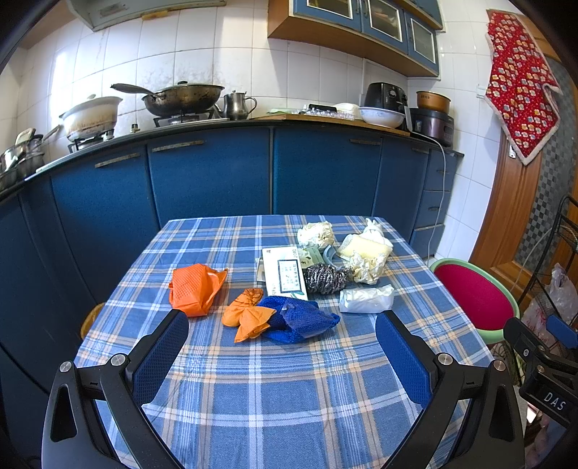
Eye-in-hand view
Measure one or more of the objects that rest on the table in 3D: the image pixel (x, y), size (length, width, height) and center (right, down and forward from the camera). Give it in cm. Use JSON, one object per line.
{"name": "blue mesh bag", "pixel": [294, 320], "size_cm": [9.0, 4.5, 3.8], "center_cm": [0.9, 10.2, 23.5]}
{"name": "orange cloth", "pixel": [253, 320], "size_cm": [3.8, 3.3, 3.5], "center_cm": [-3.8, 10.4, 23.2]}
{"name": "orange bag", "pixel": [251, 319], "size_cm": [5.6, 5.6, 3.3], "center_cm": [-4.5, 9.9, 24.4]}

